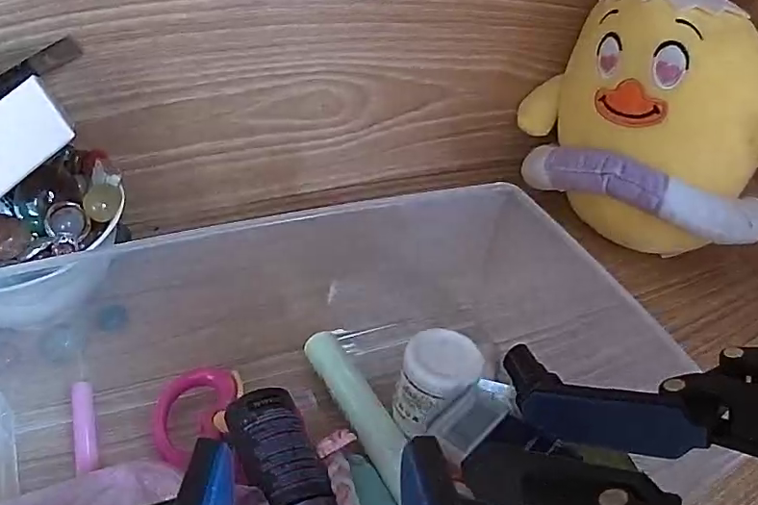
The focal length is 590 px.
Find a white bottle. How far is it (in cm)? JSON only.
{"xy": [444, 359], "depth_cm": 20.5}
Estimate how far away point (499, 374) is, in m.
0.270
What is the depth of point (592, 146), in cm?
32.1
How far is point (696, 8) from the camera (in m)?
0.264
